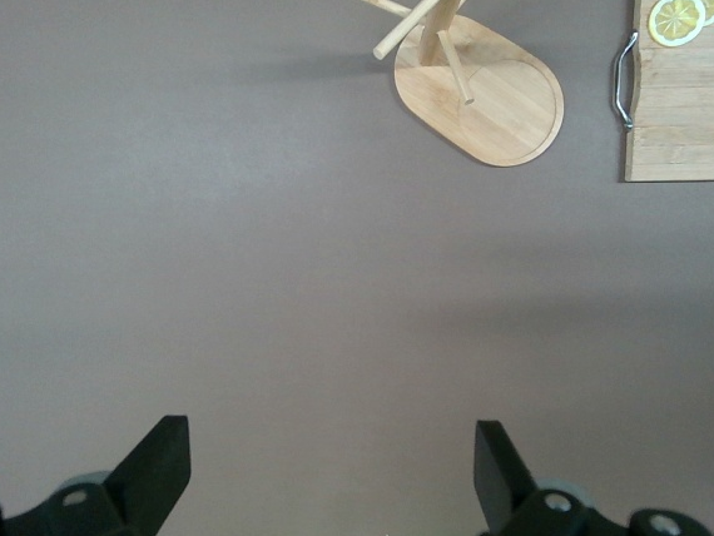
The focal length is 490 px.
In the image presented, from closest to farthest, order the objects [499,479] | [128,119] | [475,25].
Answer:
[499,479] < [475,25] < [128,119]

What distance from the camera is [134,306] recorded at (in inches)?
25.89

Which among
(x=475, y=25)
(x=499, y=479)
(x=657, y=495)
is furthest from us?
(x=657, y=495)

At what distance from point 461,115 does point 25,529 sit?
57.9cm

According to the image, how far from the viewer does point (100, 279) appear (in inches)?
25.77

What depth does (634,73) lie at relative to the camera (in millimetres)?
577

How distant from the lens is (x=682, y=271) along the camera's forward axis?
61.4 cm

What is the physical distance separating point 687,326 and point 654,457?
0.613ft

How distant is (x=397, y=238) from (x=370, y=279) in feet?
0.213

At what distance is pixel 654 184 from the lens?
23.61 inches

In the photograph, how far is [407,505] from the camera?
0.682m

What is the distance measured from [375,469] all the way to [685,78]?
0.633m

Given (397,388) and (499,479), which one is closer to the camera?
(499,479)

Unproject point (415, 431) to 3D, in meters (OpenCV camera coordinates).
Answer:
(0.080, 0.224, 0.665)

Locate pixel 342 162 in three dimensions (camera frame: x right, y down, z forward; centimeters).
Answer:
(-1.8, -13.4, 61.6)

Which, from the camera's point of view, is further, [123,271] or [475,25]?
[123,271]

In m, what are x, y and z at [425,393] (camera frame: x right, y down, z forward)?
(0.092, 0.170, 0.656)

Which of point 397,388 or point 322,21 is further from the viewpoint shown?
point 397,388

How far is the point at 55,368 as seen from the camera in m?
0.677

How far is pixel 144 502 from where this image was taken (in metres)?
0.123

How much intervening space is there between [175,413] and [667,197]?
710mm

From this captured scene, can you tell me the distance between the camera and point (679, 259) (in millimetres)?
612

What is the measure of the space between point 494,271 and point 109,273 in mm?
510
